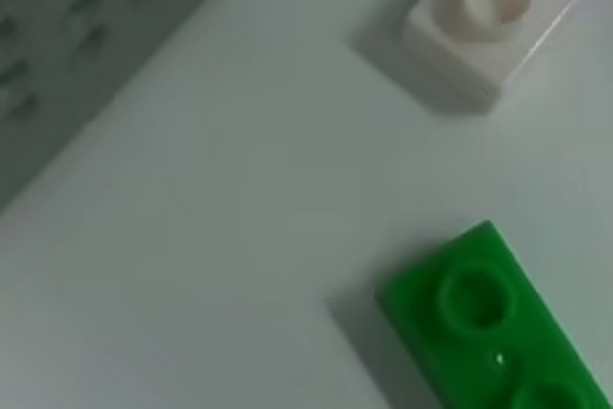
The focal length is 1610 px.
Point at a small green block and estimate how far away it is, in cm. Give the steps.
Location: (492, 354)
Edges: (444, 401), (558, 328)
Size in the image = sqrt((558 - 444)**2 + (401 - 328)**2) = 135 px
Actual size ~ 1.6 cm
Distance = focal length * actual size / size in the image = 1610 * 1.6 / 135 = 19.1 cm
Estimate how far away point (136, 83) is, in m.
0.205
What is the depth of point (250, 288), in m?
0.201
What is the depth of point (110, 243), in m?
0.201
